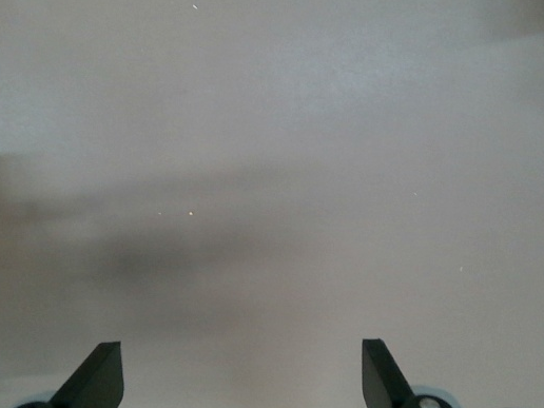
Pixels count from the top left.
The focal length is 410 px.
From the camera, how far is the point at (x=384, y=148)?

0.547 metres

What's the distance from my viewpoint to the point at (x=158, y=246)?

0.592 metres

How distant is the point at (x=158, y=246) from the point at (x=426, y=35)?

0.461 metres

